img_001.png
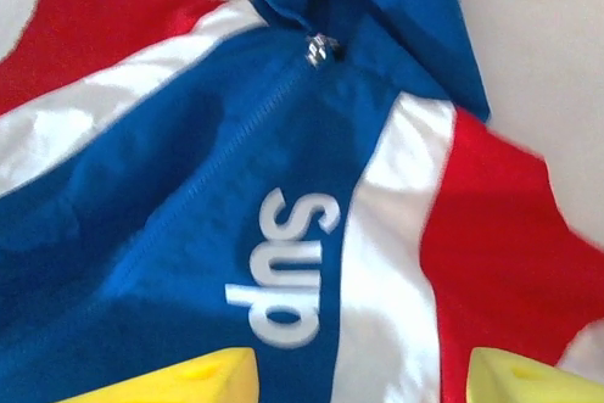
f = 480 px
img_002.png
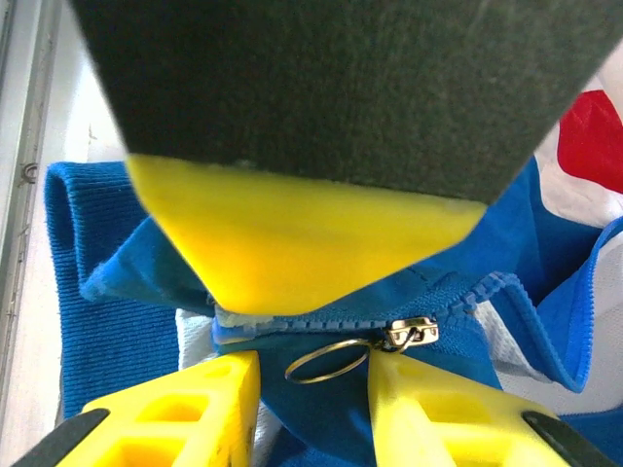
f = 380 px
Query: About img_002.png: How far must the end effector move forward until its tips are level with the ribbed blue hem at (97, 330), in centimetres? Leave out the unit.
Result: 4.3
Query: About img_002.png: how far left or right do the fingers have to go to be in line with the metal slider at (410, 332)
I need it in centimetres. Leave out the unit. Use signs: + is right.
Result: 2.2
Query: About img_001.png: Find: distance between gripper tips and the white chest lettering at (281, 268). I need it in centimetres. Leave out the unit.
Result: 17.5
